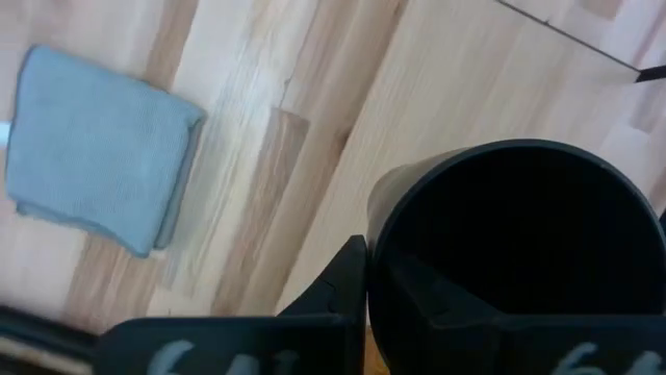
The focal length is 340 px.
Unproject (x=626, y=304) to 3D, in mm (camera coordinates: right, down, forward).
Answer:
(81, 32, 93)

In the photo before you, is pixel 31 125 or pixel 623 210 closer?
pixel 623 210

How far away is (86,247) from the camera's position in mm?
337

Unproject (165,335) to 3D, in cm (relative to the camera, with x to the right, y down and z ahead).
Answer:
(-1.8, 1.5, 3.5)

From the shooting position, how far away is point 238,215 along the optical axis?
333 millimetres

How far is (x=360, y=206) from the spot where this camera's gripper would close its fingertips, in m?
0.18

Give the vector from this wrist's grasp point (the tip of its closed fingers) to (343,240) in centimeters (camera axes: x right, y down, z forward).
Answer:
(-0.4, 2.4, 18.4)

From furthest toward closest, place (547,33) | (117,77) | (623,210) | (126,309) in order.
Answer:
(126,309)
(117,77)
(547,33)
(623,210)

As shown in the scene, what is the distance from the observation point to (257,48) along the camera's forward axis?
0.31m

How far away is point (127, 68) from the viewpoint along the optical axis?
30.7 cm

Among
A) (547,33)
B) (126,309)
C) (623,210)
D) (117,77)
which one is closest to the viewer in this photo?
(623,210)

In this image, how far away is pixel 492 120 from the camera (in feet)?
0.91

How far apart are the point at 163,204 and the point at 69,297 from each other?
157 mm

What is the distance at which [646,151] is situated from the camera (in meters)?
0.32

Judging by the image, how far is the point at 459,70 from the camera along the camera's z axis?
0.888 ft

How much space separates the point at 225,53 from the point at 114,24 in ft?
0.33

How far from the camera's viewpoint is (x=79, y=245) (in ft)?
1.10

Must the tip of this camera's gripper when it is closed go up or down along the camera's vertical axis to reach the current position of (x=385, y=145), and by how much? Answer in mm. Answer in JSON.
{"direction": "up", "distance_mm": 57}

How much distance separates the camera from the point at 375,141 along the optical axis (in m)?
0.28

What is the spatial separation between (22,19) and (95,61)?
0.226 feet

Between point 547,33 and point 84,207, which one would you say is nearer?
point 547,33

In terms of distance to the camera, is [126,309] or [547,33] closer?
[547,33]

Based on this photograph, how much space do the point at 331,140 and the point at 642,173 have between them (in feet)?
1.00

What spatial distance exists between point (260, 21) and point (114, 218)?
9.01 inches

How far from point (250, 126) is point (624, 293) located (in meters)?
0.29

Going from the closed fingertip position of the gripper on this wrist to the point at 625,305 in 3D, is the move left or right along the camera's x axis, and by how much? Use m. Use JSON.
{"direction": "right", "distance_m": 0.071}

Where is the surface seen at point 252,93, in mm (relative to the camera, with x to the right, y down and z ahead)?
(-78, -91, 313)
